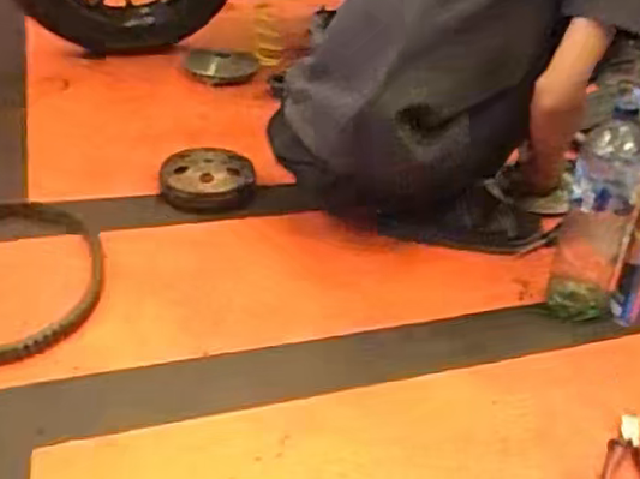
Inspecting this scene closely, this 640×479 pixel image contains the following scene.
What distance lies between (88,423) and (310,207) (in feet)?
1.743

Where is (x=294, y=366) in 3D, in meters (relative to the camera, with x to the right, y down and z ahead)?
(-0.031, 0.161, 1.002)

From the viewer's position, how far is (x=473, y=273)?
1.177 m

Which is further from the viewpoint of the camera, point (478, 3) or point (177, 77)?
point (177, 77)

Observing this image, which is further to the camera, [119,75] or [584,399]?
[119,75]

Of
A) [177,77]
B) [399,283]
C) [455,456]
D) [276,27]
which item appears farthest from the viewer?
[276,27]

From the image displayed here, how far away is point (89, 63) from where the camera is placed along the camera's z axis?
1743 mm

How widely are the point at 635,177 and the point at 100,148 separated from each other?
1.095 m

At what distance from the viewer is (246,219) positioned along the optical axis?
1269 millimetres

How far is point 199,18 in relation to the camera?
7.084 ft

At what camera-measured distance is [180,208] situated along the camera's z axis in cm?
131.6

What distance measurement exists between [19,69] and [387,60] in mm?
1049

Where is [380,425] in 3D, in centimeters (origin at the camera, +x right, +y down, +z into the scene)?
(7.1, 21.8, 92.2)

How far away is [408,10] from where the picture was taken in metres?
1.103

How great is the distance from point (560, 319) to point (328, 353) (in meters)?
0.351

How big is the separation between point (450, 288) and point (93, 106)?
96.2 cm

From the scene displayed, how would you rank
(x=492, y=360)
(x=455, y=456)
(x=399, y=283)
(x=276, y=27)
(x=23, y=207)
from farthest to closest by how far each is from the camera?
(x=276, y=27) → (x=23, y=207) → (x=399, y=283) → (x=492, y=360) → (x=455, y=456)

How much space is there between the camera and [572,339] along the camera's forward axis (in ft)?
3.565

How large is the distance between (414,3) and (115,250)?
1.867 feet

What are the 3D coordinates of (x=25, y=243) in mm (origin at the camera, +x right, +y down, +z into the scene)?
(-432, 5, 1198)

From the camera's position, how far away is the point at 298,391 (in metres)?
0.971

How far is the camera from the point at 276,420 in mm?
925
